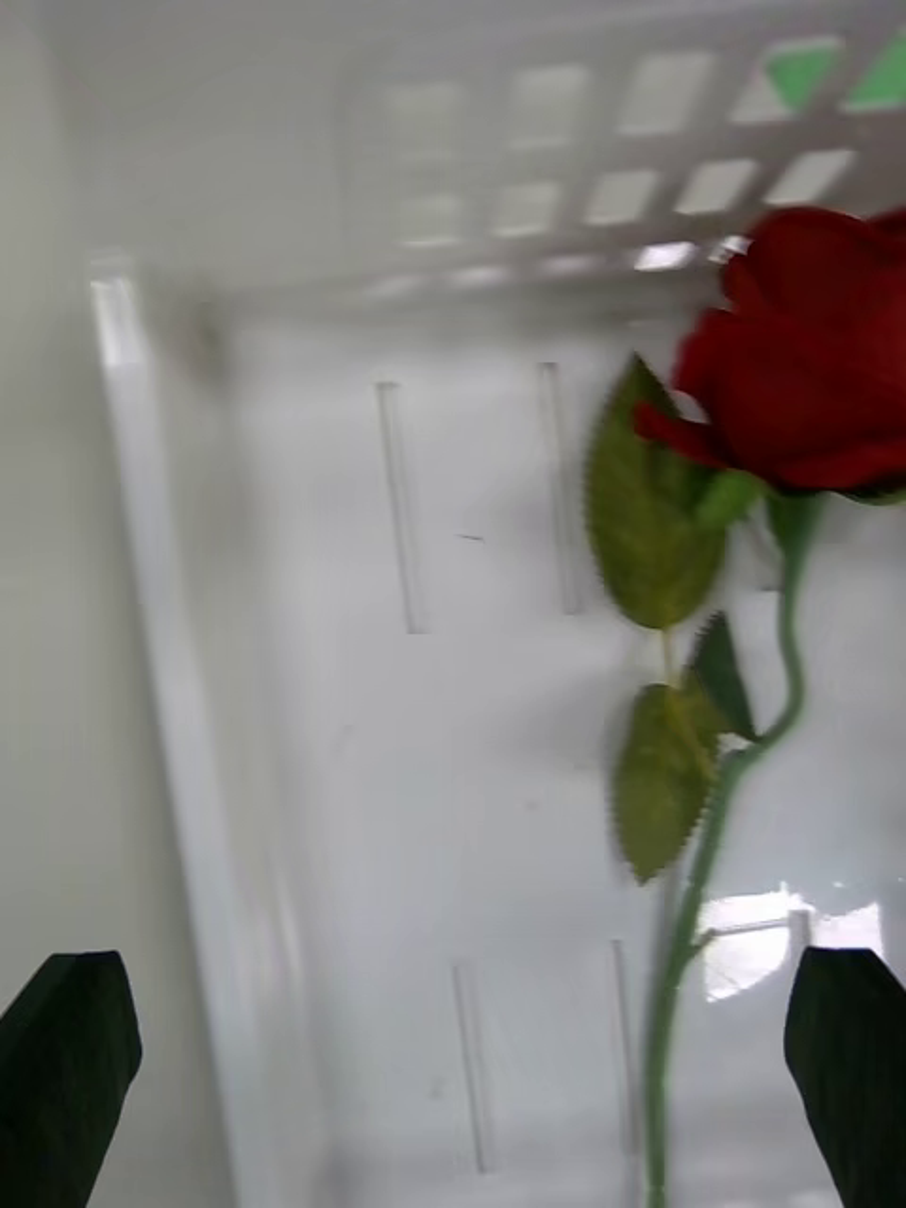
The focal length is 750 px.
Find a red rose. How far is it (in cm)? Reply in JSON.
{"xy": [810, 350], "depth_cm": 15.2}
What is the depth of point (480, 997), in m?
0.229
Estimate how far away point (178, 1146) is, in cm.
24.4
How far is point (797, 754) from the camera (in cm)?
22.3
